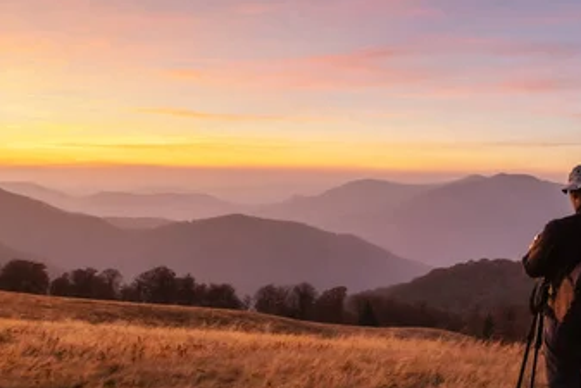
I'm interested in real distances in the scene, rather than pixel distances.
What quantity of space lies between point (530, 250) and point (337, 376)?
4.77 meters

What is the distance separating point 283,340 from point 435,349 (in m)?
4.46

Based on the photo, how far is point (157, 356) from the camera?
1218 cm

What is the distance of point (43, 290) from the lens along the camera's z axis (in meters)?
82.6

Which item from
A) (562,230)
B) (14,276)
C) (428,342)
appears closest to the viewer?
(562,230)

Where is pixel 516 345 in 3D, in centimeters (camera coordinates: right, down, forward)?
(686, 463, 1744)

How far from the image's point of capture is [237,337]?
709 inches

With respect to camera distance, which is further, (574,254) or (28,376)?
(28,376)

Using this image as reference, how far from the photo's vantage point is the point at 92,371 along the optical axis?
10.6 meters

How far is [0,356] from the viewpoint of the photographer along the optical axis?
12.1 meters

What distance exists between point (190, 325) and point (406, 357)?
75.4 feet

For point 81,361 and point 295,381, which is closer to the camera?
point 295,381

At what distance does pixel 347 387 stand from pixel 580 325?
4306 mm

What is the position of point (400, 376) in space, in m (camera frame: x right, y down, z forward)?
(1.82, 3.02, 9.66)

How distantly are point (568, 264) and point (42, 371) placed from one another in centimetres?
874

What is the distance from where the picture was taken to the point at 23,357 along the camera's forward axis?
39.0 feet

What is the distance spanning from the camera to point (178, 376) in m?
10.3

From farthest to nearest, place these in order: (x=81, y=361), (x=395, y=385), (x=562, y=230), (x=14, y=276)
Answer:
(x=14, y=276) > (x=81, y=361) > (x=395, y=385) > (x=562, y=230)

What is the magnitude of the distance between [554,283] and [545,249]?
0.52 m

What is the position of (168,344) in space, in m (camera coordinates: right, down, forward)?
(-2.74, 3.45, 14.09)

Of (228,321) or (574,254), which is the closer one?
(574,254)

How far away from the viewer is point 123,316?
3445 cm

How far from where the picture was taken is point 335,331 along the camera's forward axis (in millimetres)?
38015
